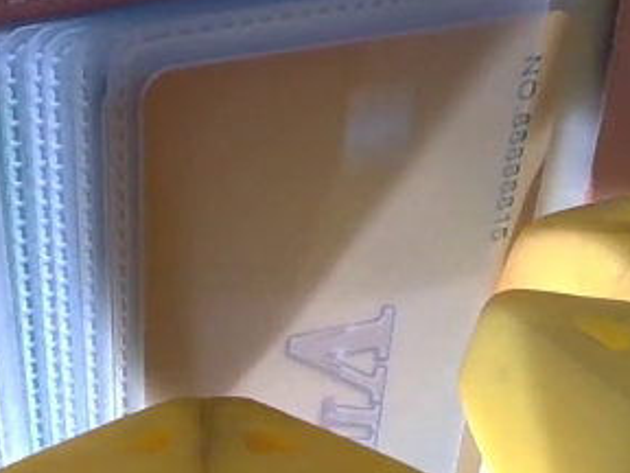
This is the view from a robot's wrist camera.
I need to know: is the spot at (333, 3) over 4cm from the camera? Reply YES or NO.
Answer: YES
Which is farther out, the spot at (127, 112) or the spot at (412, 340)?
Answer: the spot at (412, 340)
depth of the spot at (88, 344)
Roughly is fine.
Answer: 9cm
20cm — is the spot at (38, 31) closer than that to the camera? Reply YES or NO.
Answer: YES
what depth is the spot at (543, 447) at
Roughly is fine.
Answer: 9cm
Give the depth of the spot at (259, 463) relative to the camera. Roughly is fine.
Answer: 8cm
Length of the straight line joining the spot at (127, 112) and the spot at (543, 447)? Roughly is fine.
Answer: 5cm
